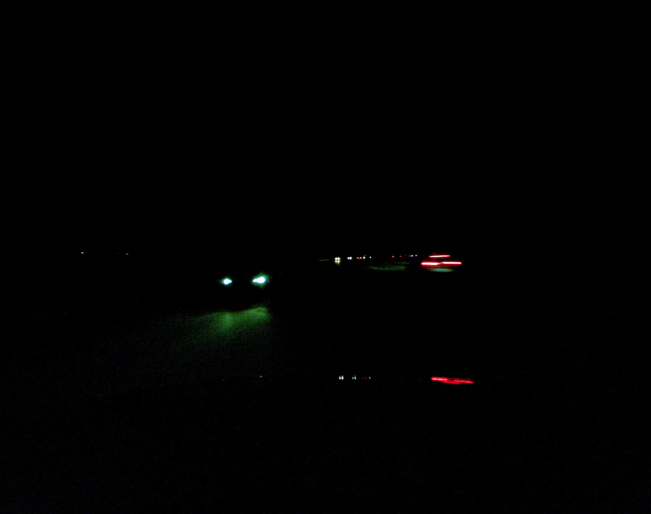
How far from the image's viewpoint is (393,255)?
3363 centimetres

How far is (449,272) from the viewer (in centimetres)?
1185

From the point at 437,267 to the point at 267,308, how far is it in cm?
937

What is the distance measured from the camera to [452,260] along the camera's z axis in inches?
474

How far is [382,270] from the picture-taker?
20.5 metres

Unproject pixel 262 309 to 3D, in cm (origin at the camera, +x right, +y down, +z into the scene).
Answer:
(-210, 163, 744)

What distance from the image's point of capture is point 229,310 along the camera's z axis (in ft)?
25.1

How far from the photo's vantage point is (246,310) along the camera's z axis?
24.4ft

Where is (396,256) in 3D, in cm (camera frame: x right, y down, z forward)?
(1023, -47, 3345)

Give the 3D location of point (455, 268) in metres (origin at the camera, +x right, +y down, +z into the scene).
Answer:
(6.70, 0.46, 11.87)

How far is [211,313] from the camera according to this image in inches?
284

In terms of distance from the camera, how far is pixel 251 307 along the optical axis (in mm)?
7871

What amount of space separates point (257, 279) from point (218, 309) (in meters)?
1.96

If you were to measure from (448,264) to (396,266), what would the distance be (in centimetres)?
1372

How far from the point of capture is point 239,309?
25.3ft
